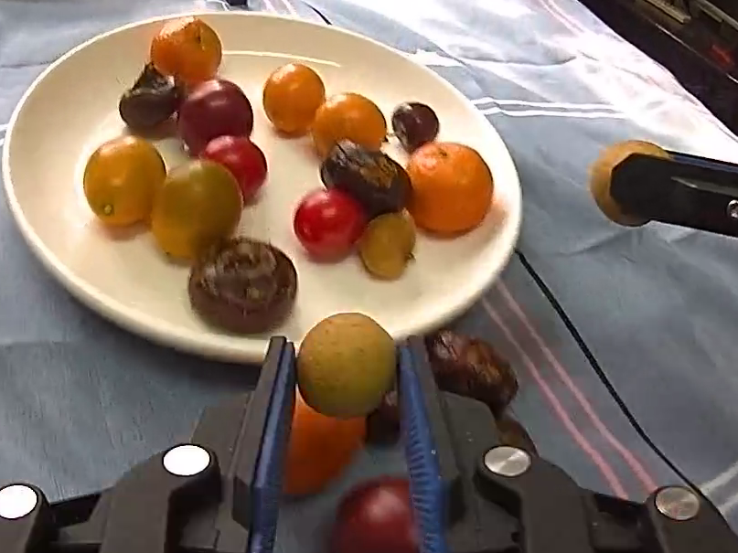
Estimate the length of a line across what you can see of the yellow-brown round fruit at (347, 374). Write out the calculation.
True span ~ 2.4 cm
Edges: (347, 313), (347, 420)
Span in the image = 420 - 313 = 107 px
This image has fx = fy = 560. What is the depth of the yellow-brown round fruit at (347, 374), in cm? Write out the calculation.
Depth = focal length * true span / span in the image = 560 * 2.4 / 107 = 12.6 cm
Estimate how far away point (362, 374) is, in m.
0.12
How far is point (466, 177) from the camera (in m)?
0.26
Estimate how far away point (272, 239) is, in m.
0.26
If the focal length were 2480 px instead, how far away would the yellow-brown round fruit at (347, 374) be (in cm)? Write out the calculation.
Depth = focal length * true span / span in the image = 2480 * 2.4 / 107 = 55.6 cm
